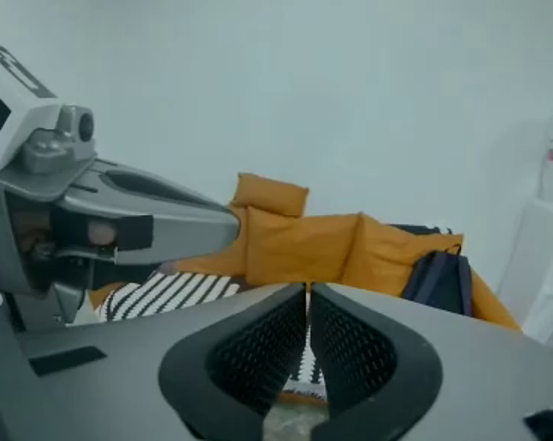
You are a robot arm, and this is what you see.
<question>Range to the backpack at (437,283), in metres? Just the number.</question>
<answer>0.752</answer>
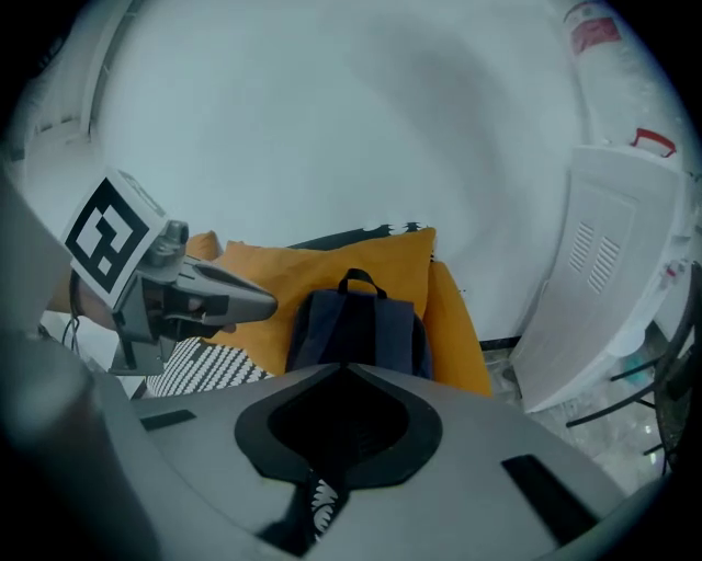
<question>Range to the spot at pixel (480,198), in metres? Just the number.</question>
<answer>0.312</answer>
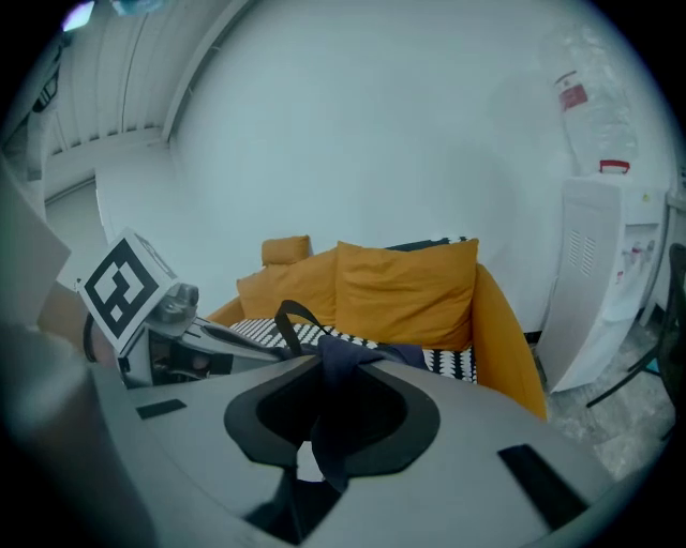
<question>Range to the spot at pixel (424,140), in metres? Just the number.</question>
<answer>0.462</answer>
